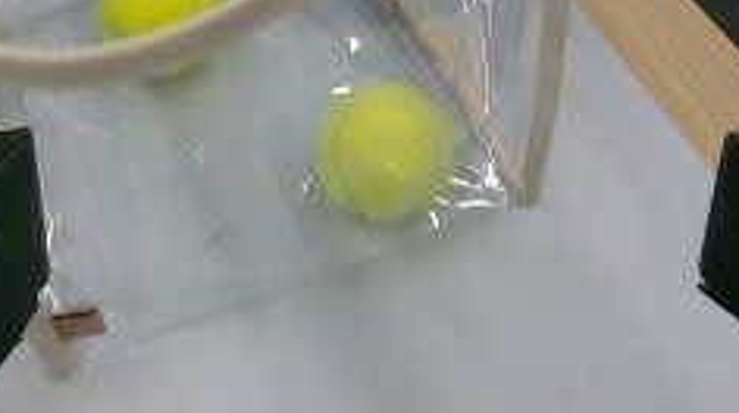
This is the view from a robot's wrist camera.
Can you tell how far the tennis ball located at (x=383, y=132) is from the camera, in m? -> approx. 0.301 meters
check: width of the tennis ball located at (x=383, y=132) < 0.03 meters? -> no
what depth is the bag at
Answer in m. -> approx. 0.370 meters
